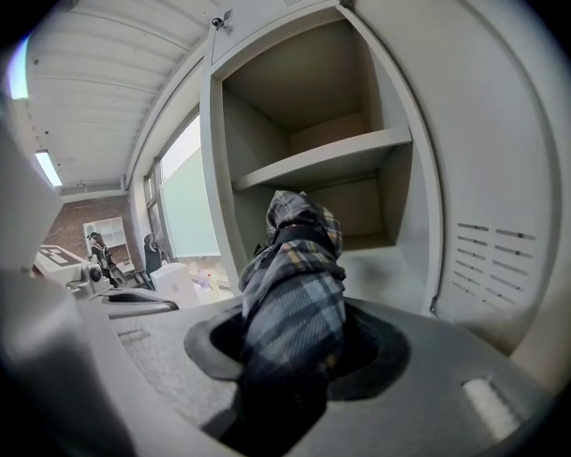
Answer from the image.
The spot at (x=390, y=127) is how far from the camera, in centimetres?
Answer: 18
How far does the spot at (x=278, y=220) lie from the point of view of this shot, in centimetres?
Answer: 13
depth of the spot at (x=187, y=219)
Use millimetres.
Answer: 1742
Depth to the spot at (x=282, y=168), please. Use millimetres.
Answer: 206
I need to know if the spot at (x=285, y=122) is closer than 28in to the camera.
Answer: yes
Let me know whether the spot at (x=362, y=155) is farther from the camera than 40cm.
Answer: no
